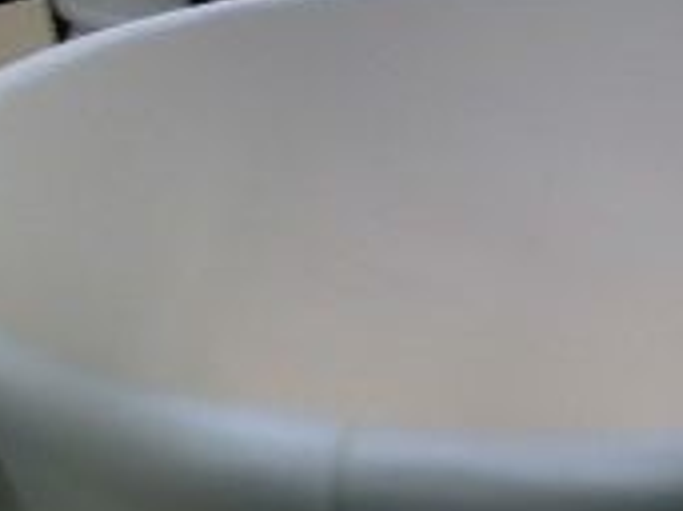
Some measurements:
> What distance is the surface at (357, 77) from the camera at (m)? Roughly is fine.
0.10 m
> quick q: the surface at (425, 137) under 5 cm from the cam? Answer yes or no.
no
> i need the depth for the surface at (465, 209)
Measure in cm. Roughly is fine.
10 cm
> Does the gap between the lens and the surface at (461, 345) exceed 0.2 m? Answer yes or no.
no
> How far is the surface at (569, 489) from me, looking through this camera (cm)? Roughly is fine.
4 cm
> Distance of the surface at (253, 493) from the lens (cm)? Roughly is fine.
4 cm
